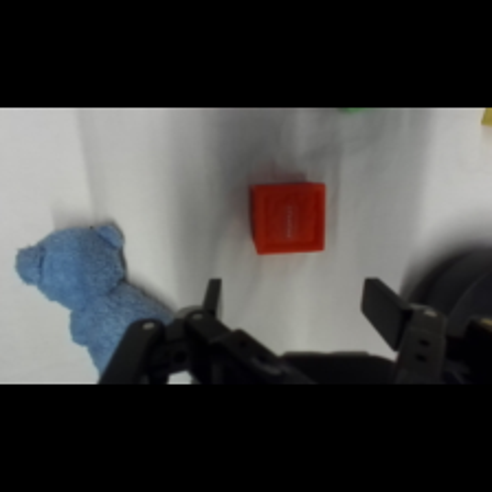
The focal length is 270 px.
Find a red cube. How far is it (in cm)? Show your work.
Pixel: (288, 216)
Edges: (251, 218), (323, 218)
Size in the image = 323 − 251 = 72 px
Real size ≈ 5.8 cm
Depth = focal length × real size / size in the image = 270 × 5.8 / 72 = 21.8 cm
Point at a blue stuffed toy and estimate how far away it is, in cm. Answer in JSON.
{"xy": [93, 277], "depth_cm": 22.6}
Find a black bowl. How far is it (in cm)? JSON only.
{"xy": [462, 277], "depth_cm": 22.9}
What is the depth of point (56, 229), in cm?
25.6
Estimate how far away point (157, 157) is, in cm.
24.3
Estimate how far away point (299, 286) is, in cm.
27.8
